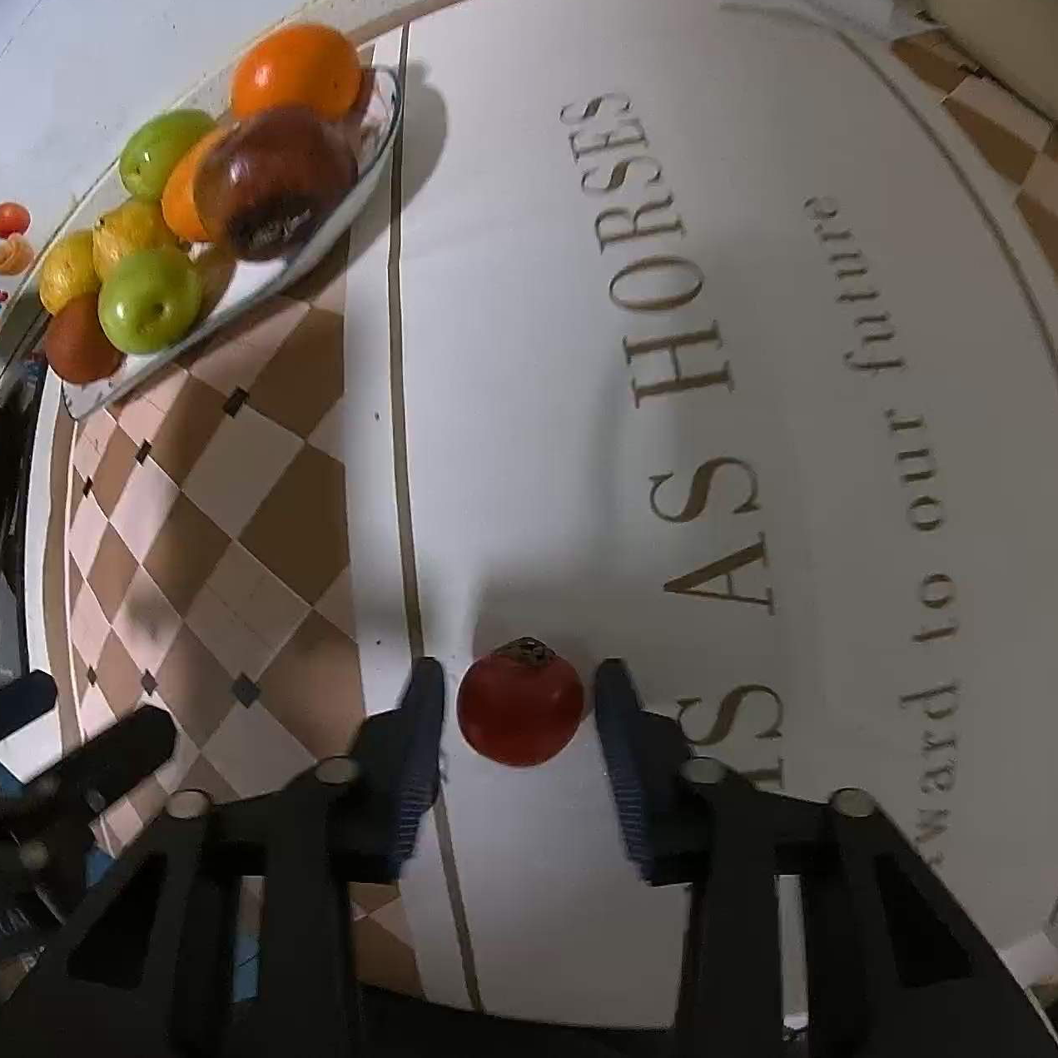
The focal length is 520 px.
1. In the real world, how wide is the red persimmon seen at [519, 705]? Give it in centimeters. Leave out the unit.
3.1
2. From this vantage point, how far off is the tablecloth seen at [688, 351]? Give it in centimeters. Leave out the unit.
13.3
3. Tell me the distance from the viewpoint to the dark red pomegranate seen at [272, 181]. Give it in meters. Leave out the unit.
0.130
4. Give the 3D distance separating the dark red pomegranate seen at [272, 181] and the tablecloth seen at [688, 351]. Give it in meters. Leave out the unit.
0.150
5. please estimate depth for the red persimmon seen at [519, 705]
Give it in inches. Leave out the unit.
4.6
